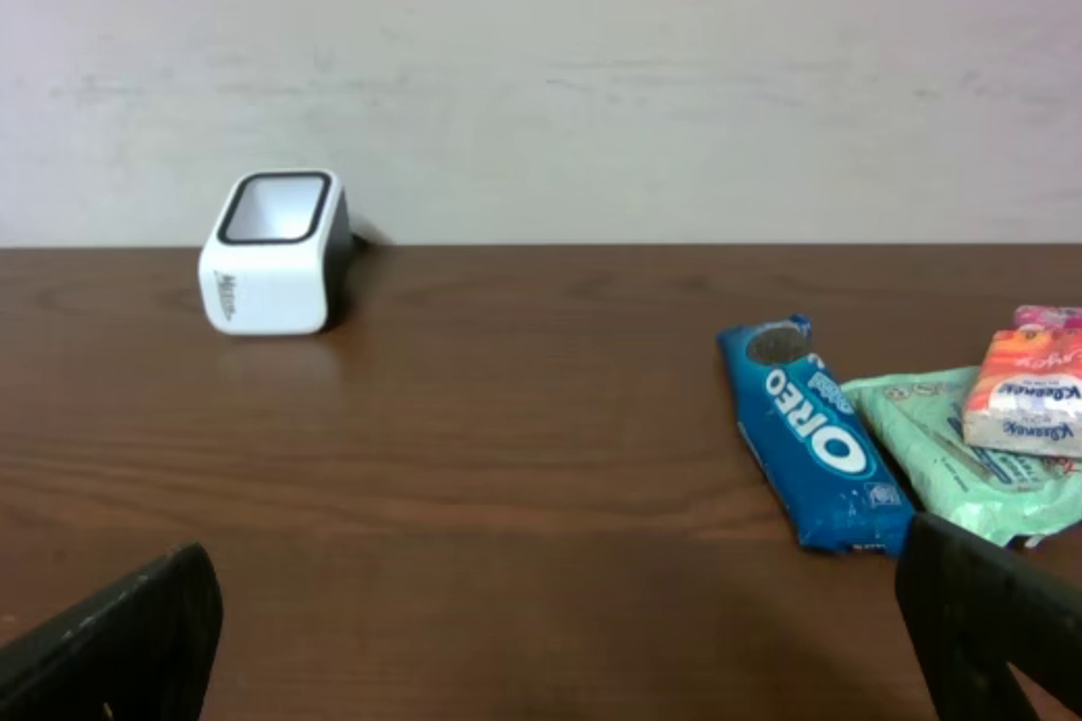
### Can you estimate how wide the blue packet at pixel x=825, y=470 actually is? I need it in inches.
About 2.0 inches

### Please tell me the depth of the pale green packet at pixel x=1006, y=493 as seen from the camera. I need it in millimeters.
About 293 millimeters

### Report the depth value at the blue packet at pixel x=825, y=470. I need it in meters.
About 0.313 meters

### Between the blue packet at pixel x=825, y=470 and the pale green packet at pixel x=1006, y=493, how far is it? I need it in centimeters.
About 7.5 centimeters

